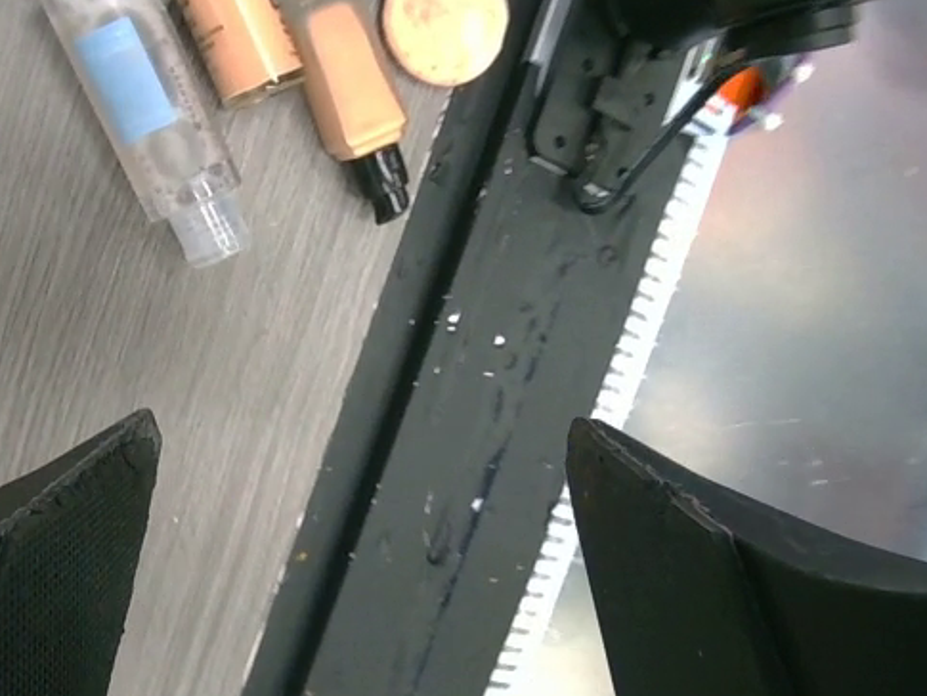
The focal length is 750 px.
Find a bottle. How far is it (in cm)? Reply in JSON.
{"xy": [106, 12], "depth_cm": 26.6}
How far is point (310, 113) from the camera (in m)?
0.33
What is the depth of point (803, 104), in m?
0.43
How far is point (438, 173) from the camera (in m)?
0.38
